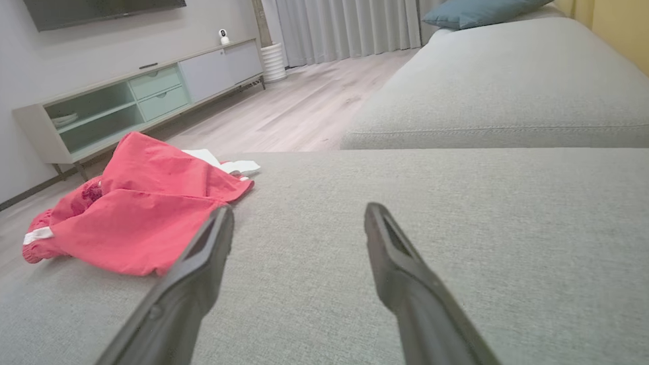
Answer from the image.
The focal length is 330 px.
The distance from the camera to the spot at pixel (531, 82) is 62 centimeters.
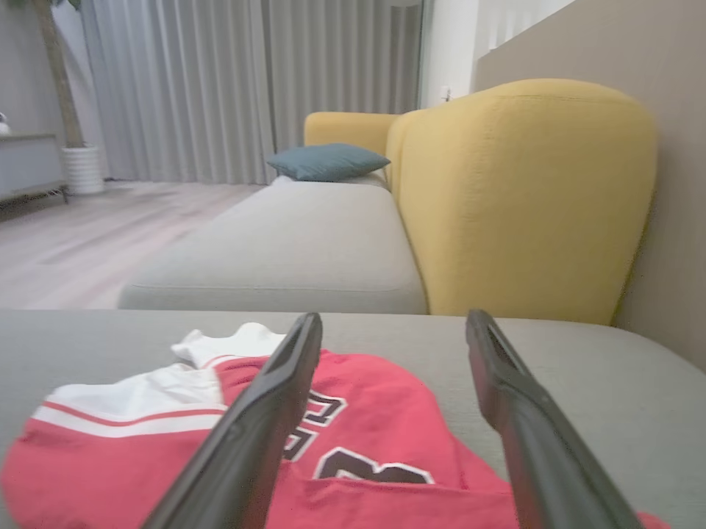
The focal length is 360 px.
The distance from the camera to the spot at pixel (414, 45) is 341 centimeters.
